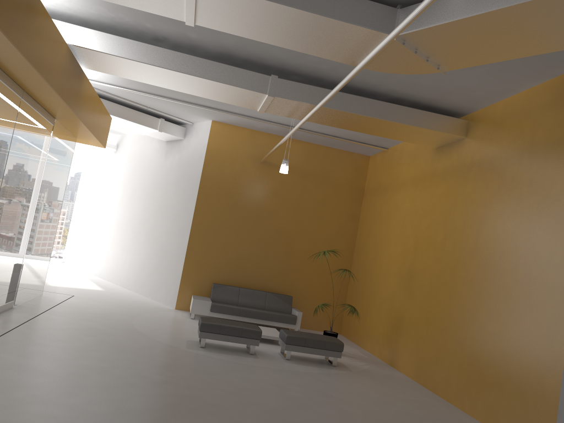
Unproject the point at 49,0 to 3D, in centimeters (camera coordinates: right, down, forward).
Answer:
(-315, -286, 662)

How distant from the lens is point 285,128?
11137 mm

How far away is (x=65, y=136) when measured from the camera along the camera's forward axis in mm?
9339

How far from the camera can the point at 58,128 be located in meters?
8.74

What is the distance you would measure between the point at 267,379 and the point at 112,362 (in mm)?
2016

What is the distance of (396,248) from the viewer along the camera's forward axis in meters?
9.78

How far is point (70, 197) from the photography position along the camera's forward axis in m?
17.3

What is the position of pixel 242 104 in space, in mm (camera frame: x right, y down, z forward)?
(-659, -1785, 8180)

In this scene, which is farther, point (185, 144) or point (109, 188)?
point (109, 188)

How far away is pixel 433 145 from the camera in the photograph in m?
8.83

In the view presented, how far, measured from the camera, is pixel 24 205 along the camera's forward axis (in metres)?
7.80

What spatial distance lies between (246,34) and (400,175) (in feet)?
18.5

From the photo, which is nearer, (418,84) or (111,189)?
(418,84)

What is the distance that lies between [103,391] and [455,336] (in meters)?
4.95

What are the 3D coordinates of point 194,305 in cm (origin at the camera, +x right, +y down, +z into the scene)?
(-185, 199, 1029)

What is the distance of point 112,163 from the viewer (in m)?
15.7

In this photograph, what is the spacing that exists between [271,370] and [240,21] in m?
4.73

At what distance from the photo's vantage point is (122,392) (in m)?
5.01

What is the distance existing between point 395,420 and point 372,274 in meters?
5.18

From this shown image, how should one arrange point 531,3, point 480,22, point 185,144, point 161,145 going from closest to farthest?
point 531,3 < point 480,22 < point 185,144 < point 161,145

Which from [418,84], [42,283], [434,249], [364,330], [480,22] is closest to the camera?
[480,22]

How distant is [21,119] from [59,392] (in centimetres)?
410

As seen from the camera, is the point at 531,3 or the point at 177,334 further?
the point at 177,334
